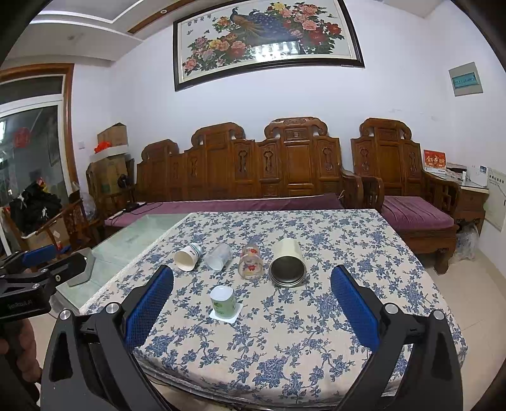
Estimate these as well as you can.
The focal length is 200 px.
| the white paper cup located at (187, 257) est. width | 64 mm |
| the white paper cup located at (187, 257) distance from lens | 552 mm |
